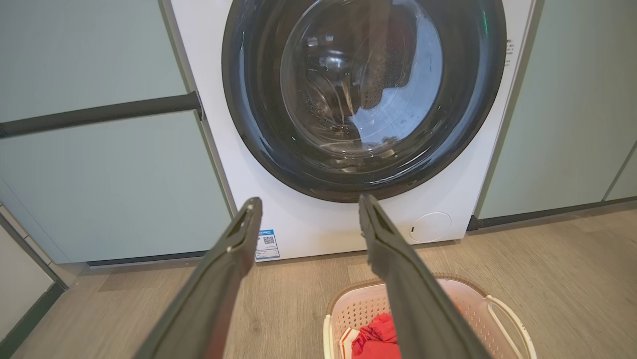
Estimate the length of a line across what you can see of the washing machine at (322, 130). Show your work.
Real size ≈ 61.4 cm
Edges: (205, 130), (498, 130)
Size in pixels = 498 - 205 = 293 px
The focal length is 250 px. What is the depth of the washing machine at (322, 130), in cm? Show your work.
Depth = focal length × real size / size in pixels = 250 × 61.4 / 293 = 52.4 cm
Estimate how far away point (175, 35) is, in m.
0.389
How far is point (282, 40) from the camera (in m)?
0.408
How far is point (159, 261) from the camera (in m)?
0.772
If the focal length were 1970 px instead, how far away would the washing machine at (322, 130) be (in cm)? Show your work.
Depth = focal length × real size / size in pixels = 1970 × 61.4 / 293 = 412.8 cm
